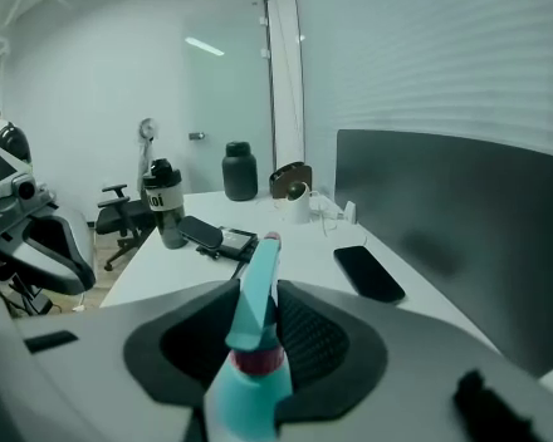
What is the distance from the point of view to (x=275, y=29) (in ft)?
3.91

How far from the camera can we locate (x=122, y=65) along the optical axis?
118.7cm

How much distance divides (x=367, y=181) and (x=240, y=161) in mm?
433

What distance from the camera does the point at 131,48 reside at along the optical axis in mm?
1123

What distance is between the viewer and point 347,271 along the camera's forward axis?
0.34 m

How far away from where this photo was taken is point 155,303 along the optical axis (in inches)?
2.84

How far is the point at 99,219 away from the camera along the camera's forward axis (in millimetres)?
1174

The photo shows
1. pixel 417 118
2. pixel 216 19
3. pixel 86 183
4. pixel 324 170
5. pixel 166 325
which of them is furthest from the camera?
pixel 86 183

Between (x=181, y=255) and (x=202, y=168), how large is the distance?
1768 millimetres

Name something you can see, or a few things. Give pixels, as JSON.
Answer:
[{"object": "teal spray bottle", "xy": [244, 402]}]

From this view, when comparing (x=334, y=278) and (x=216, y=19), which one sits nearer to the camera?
(x=334, y=278)

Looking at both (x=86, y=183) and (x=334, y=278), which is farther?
(x=86, y=183)

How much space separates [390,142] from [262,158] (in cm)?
177.4

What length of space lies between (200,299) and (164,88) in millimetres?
2225

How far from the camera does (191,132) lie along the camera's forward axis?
171.7 cm

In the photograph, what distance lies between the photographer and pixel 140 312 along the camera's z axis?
6.3cm

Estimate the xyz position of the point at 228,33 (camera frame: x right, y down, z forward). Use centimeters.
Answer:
(-44.8, -186.5, 128.6)

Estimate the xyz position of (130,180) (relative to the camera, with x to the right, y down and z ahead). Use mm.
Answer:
(-1695, -426, 1777)
